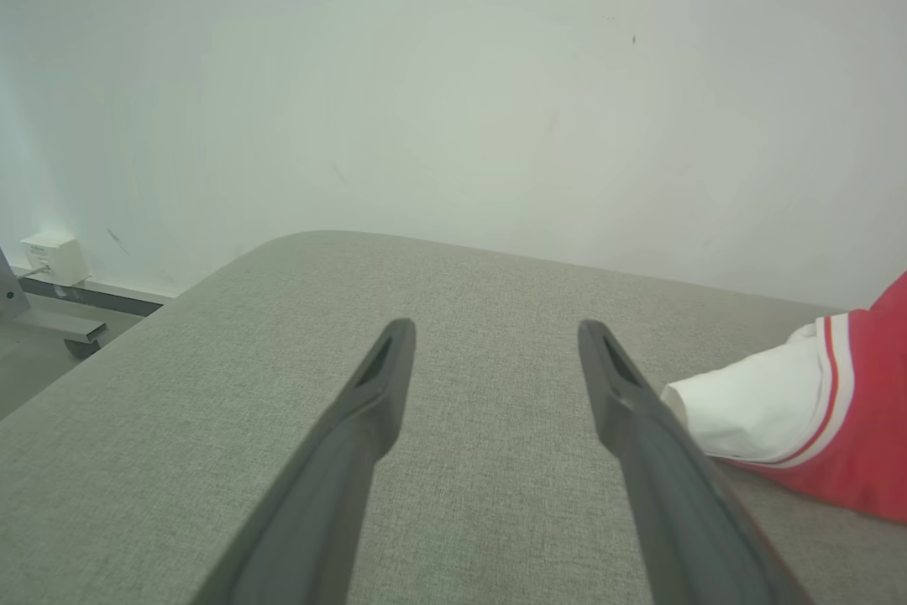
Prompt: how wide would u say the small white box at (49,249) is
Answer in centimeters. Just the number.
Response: 10.1

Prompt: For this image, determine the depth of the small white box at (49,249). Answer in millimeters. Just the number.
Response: 748

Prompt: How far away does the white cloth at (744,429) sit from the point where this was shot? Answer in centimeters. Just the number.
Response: 19.7

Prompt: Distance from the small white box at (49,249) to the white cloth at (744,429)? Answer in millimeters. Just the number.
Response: 1109

